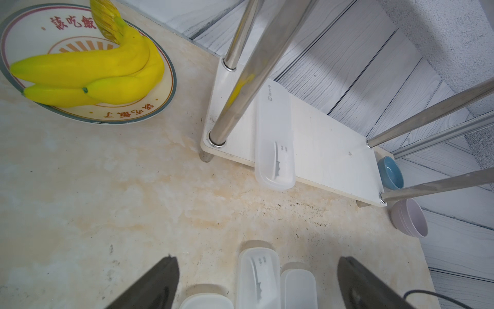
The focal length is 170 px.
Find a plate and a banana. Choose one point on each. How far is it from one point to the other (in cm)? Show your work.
Plate: at (52, 28), depth ≈ 24.8 cm
Banana: at (114, 90), depth ≈ 22.1 cm
Difference in the image plane ≈ 14.3 cm
Depth difference = 24.8 − 22.1 = 2.7 cm
Straight-line distance = √(difference in the image plane² + depth difference²) = √(14.3² + 2.7²) = 14.6 cm
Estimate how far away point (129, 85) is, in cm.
23.2
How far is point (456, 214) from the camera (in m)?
0.581
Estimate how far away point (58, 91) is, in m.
0.199
